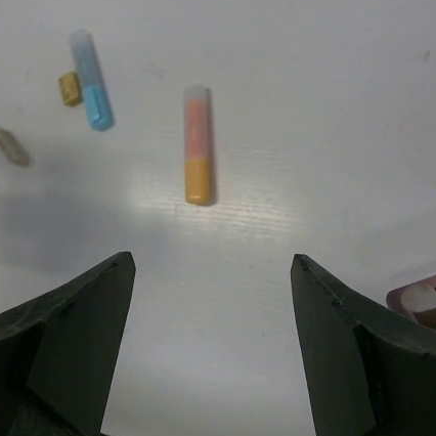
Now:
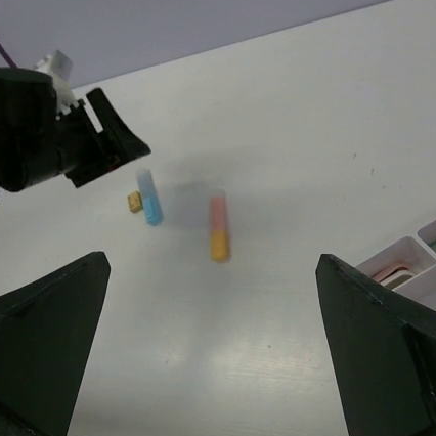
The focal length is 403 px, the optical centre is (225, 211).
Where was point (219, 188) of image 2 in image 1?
[200, 83]
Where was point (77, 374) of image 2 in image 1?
on the gripper
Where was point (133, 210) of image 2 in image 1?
[69, 103]
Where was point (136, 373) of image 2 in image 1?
hidden
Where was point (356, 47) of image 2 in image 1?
out of view
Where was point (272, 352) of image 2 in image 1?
[267, 342]
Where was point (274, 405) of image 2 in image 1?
[265, 408]
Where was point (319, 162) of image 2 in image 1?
[365, 59]
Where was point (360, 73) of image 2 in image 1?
out of view
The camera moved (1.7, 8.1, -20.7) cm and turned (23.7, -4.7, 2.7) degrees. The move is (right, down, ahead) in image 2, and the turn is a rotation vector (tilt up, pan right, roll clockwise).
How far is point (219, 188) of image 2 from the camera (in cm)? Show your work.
Match in image 1: (200, 83)
Lens distortion: small
With the camera's turn undone = (200, 83) rotated by (-23.7, 4.7, -2.7) degrees = (232, 255)
Shift in y = 255 - 188 = 67 px
Pixels from centre = 255 - 211 = 44 px
Depth = (focal length × move down - pixels from centre × move ahead) / shift = (403 × 8.1 - 44 × (-20.7)) / 67 = (3264.3 - (-910.8)) / 67 = 4175.1 / 67 = 62.3 cm
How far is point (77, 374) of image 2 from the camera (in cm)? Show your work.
Match in image 1: it moves with the camera, so can't triangulate
Depth ≈ 12.1 cm
